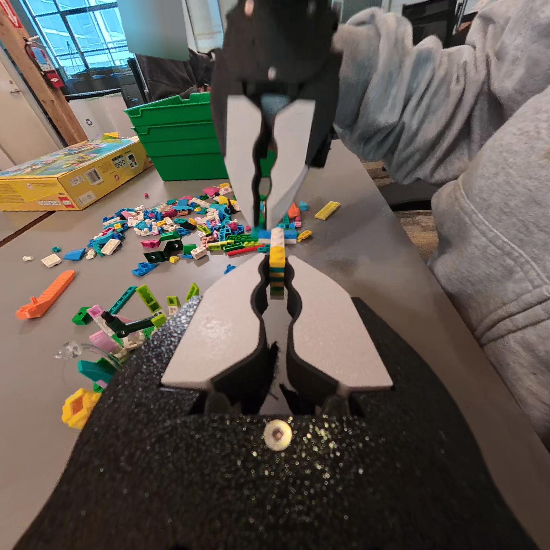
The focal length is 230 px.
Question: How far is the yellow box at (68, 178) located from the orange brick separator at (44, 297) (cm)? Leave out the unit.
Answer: 26.8

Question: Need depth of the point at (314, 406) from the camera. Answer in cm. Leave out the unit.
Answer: 15.1

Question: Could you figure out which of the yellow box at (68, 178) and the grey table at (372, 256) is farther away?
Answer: yellow box

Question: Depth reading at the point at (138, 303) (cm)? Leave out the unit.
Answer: 23.7

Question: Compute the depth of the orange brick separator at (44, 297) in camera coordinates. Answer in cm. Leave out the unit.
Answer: 24.5

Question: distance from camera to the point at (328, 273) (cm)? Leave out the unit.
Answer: 24.2

